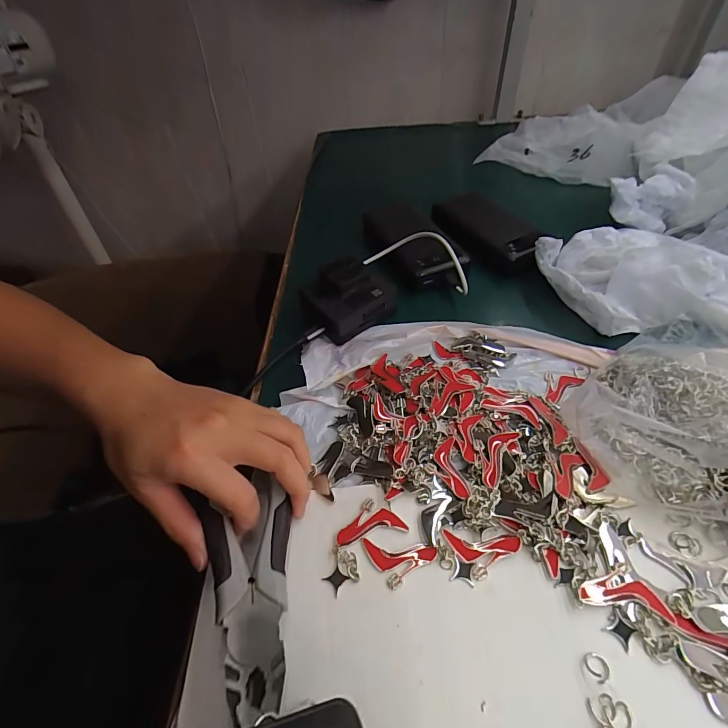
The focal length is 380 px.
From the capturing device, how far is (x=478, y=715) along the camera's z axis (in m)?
0.19

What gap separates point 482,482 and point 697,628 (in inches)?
5.05

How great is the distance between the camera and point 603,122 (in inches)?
22.01

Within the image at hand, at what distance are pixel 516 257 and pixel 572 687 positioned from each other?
36.2cm

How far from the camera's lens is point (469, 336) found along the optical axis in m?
0.36

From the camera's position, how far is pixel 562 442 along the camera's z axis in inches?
10.97

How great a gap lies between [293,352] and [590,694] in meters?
0.31

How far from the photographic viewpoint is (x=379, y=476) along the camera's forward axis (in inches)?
10.76

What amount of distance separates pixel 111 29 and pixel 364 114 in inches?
20.25

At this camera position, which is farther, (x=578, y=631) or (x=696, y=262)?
(x=696, y=262)

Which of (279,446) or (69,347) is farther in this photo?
(69,347)

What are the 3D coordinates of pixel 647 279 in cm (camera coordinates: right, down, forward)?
(25.0, -7.4, 33.5)

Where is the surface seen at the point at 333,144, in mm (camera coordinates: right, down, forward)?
(-70, -506, 874)

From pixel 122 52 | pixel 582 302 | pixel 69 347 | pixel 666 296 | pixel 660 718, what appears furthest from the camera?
pixel 122 52

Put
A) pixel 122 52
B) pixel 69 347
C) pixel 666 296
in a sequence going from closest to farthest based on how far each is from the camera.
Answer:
pixel 69 347, pixel 666 296, pixel 122 52

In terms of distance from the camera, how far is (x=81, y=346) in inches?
11.46

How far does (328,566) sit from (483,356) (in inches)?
8.43

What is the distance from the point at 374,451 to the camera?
11.30 inches

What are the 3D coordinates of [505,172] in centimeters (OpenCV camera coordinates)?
(22.9, -31.0, 61.4)

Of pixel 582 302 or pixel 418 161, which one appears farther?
pixel 418 161

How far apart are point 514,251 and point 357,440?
27.7 cm

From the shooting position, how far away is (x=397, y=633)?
214 mm

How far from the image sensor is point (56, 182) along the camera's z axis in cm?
82.1
